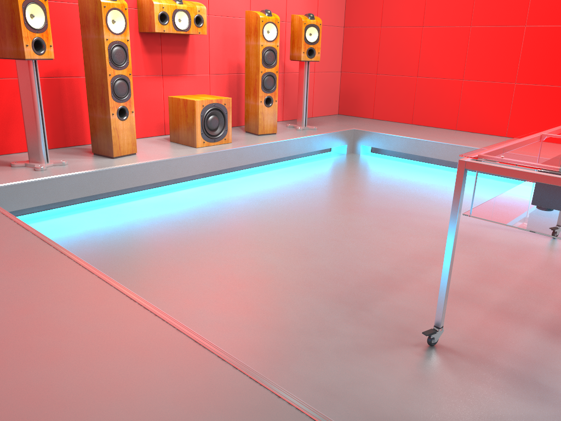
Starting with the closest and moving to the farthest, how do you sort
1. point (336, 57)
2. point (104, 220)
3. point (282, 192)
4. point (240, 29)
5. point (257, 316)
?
point (257, 316) < point (104, 220) < point (282, 192) < point (240, 29) < point (336, 57)

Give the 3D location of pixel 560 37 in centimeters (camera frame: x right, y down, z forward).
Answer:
(242, -150, 419)

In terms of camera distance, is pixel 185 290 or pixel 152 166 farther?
pixel 152 166

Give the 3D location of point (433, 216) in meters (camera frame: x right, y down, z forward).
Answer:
(0.98, 0.04, 3.12)

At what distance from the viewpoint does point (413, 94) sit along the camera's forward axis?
5226mm

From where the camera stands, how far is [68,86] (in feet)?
11.5

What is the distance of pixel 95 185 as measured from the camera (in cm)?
299

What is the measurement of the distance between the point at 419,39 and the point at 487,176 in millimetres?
1754

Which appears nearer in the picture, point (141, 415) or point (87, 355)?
point (141, 415)

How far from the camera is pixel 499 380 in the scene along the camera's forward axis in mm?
1561

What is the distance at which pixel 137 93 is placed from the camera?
3922 mm

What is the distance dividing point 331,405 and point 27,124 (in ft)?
8.32

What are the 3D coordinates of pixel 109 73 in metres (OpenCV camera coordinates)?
(-1.10, -0.88, 3.12)

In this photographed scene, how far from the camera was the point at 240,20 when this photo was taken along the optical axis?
450cm

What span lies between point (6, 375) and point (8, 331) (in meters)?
0.20

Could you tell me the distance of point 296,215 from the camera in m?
3.05

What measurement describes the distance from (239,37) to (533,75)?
107 inches

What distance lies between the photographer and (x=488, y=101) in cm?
471

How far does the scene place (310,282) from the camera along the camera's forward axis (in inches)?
86.0

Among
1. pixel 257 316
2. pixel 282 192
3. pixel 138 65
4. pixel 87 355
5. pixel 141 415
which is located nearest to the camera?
pixel 141 415

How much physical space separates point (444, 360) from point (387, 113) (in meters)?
4.21

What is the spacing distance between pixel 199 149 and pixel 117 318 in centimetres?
243

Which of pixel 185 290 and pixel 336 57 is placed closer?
pixel 185 290
